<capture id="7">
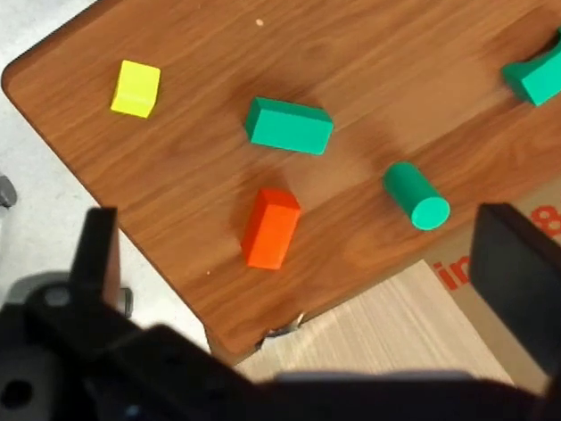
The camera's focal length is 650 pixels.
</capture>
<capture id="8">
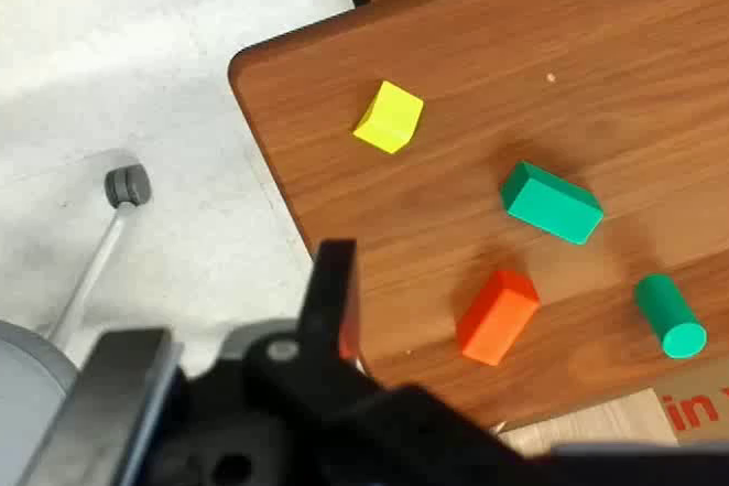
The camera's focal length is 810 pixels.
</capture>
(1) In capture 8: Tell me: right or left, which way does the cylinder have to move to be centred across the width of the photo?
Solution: left
